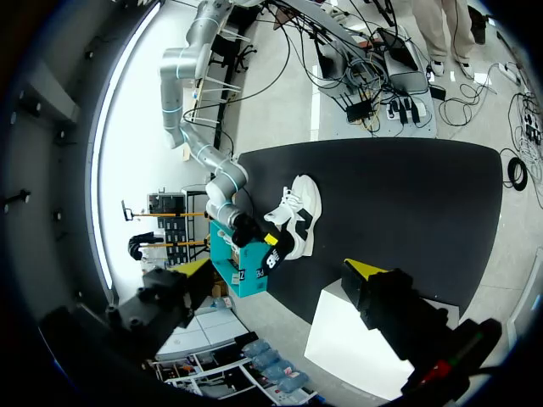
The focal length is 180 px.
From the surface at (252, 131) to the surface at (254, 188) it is 1.78 m.
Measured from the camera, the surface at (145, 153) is 2.58 m away.
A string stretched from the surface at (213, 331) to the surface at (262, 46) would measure 5.11 m.
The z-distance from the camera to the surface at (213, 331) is 2.41 m.
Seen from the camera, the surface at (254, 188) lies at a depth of 0.91 m.
